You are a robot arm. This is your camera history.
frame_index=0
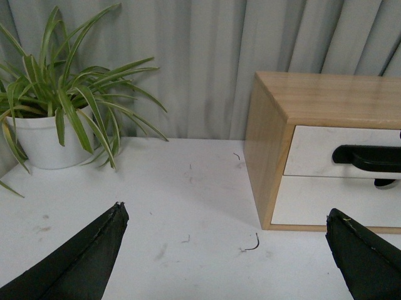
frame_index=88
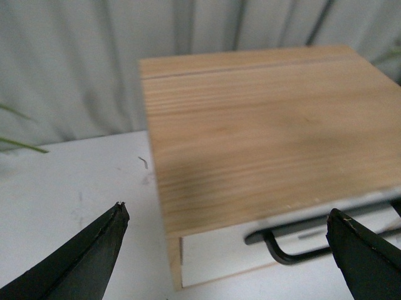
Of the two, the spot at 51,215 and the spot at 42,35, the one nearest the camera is the spot at 42,35.
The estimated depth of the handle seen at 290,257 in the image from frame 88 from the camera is 236 mm.
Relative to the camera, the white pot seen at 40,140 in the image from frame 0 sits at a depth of 506 mm.
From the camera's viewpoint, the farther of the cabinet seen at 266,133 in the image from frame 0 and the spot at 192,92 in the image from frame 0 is the spot at 192,92 in the image from frame 0.
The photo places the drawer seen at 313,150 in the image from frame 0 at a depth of 343 mm.
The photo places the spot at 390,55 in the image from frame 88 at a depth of 533 mm.
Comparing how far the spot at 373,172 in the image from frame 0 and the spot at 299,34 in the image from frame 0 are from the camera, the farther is the spot at 299,34 in the image from frame 0.
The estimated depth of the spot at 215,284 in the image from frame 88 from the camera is 359 mm.
